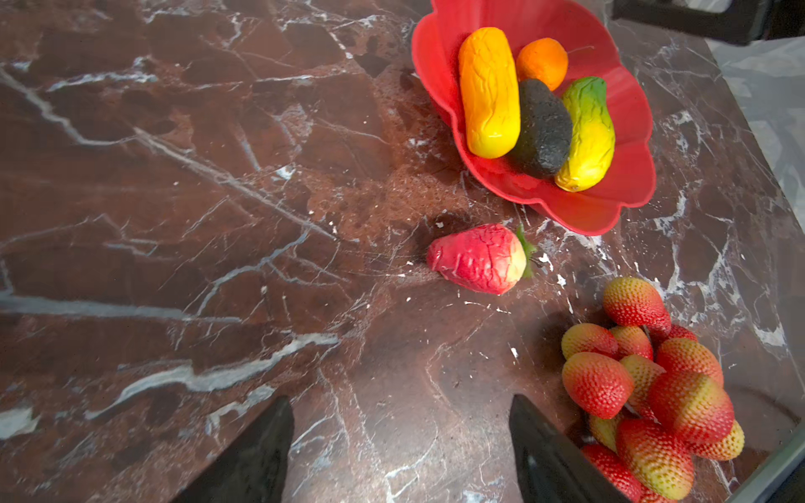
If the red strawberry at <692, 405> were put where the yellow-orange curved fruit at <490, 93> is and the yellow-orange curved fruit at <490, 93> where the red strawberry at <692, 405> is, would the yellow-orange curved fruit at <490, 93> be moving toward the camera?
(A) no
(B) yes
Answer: B
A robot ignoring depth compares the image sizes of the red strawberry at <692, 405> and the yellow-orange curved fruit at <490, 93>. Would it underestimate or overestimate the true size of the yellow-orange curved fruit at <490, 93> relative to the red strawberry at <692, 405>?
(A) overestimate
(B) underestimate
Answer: B
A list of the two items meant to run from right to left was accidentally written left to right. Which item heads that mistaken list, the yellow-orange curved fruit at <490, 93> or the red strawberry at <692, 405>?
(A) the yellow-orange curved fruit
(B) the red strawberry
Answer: A
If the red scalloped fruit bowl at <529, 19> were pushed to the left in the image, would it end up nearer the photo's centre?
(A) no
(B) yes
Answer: B
